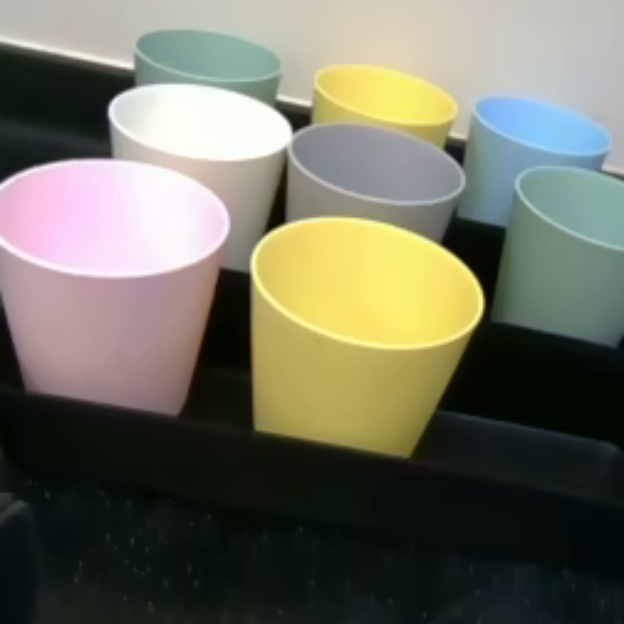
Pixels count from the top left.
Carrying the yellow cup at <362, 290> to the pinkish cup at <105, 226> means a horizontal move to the left in the frame.
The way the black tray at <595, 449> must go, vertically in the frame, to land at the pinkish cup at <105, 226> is up.
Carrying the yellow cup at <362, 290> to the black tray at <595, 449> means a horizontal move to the right in the frame.
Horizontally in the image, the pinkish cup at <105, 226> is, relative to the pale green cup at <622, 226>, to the left.
